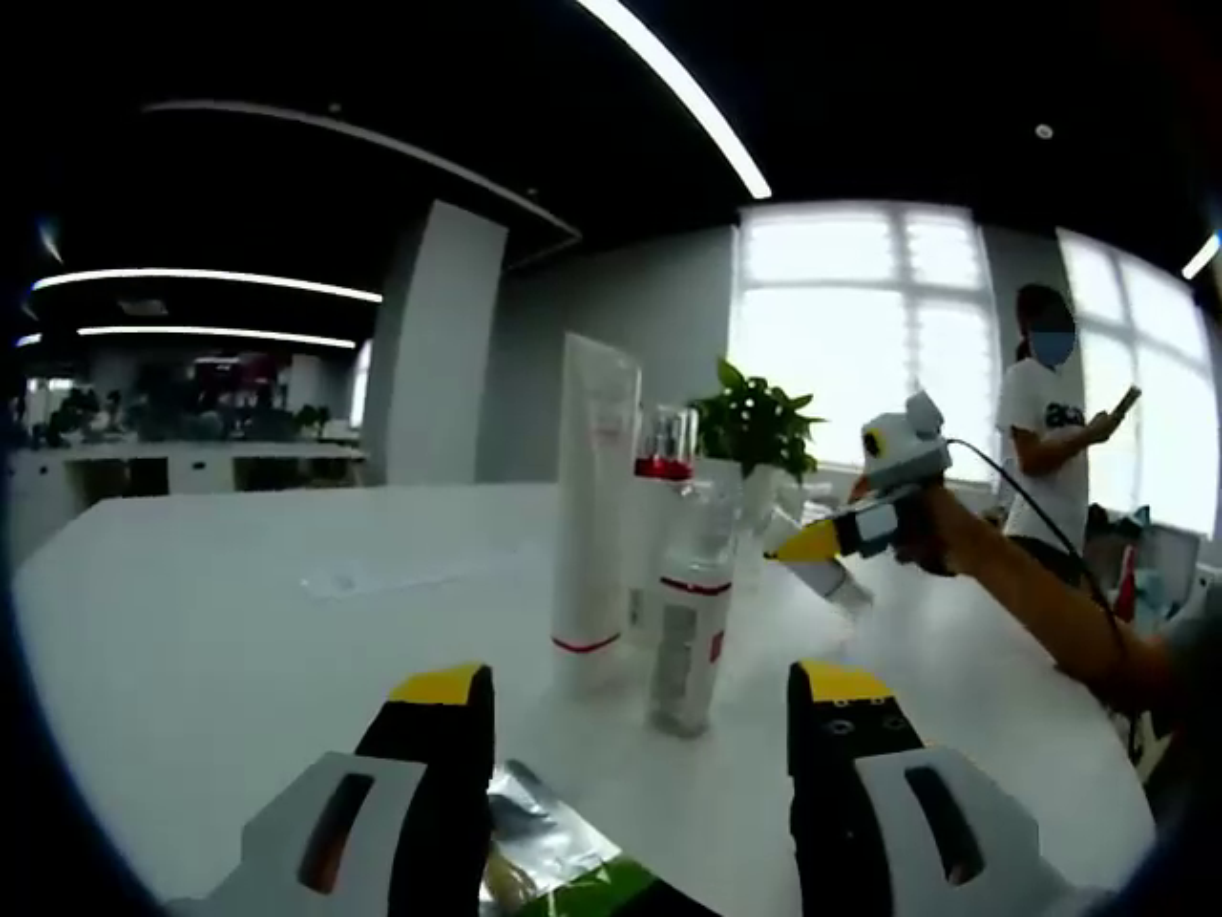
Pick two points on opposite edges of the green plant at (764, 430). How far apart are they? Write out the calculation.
Real span ≈ 30.1 cm
Edges: (692, 401), (805, 447)
Apparent span = √((805 - 692)² + (447 - 401)²) = 122 px
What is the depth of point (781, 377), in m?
2.28
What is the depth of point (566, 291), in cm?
321.2
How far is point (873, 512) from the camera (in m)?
0.26
